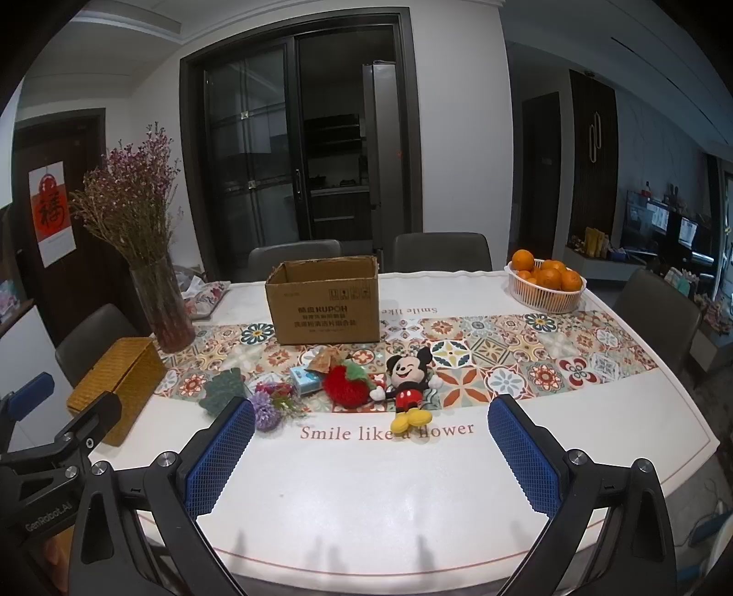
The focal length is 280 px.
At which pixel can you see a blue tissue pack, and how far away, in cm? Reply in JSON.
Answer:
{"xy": [305, 380], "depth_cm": 47.3}

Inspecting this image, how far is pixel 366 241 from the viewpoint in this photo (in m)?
3.60

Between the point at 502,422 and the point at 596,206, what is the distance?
3.27 metres

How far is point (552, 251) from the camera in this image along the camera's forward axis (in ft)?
8.78

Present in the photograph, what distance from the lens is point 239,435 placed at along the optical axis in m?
0.09

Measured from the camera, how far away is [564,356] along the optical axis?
0.52 m

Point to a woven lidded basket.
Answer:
(118, 383)

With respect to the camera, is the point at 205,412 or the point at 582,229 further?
the point at 582,229

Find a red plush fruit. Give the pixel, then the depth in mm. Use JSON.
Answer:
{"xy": [347, 385], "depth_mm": 443}

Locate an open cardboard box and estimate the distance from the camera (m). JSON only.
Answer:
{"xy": [324, 300], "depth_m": 0.560}

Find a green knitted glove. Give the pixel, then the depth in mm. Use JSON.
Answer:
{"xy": [223, 391], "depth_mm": 443}

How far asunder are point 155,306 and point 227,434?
0.68m

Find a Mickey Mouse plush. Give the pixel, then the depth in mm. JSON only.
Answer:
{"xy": [408, 383], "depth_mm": 449}

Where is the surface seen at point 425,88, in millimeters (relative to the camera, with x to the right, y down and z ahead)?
(314, -1294, 1204)

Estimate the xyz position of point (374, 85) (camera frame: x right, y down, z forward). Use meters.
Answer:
(0.021, -1.495, 1.391)

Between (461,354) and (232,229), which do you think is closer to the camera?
(461,354)

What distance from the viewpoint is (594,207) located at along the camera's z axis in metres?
2.10

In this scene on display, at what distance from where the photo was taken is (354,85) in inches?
108.13

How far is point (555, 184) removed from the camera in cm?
234.0

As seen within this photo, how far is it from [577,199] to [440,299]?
2554 mm

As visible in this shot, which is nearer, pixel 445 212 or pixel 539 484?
pixel 539 484

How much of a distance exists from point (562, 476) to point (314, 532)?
33.5cm

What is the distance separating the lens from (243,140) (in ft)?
4.79
